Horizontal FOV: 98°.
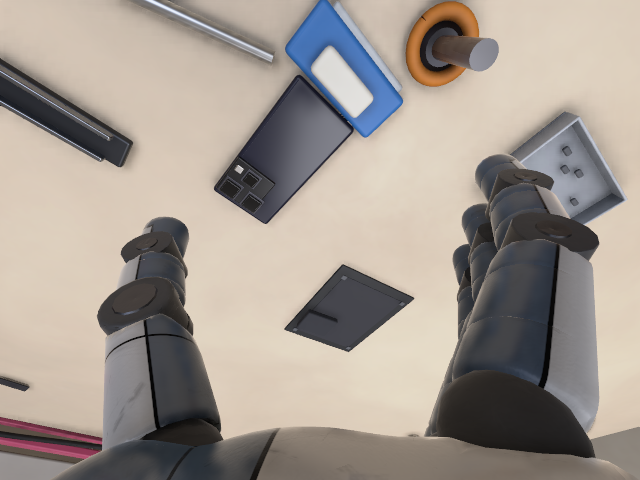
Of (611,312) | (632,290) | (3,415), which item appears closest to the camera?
(632,290)

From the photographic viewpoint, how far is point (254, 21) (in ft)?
0.762

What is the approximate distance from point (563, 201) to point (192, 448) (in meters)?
0.439

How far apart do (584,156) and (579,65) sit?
0.099m

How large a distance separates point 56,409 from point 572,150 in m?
1.108

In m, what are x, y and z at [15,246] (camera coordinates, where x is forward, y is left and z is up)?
(0.373, 0.406, -0.009)

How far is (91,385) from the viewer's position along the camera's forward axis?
607 millimetres

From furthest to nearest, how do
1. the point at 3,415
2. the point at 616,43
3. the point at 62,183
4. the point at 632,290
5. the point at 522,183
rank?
1. the point at 3,415
2. the point at 632,290
3. the point at 62,183
4. the point at 616,43
5. the point at 522,183

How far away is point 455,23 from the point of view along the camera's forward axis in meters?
0.232

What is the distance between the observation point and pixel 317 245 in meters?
0.378

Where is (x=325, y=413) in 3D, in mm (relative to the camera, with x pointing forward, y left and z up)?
(712, -14, -442)

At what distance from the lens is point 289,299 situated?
1.458 feet

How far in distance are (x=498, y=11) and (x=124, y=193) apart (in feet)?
1.347

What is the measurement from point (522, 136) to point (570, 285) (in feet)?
1.027

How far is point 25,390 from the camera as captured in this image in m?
0.602

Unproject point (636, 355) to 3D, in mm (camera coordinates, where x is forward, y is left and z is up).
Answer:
(561, -635, -232)

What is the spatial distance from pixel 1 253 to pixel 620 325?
3.232ft

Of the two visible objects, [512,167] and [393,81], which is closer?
[512,167]

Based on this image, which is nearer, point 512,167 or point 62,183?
point 512,167

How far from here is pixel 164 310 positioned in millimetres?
85

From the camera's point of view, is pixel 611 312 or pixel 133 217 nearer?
pixel 133 217

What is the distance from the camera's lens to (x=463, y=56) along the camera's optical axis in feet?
0.617

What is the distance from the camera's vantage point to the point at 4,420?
0.699 metres
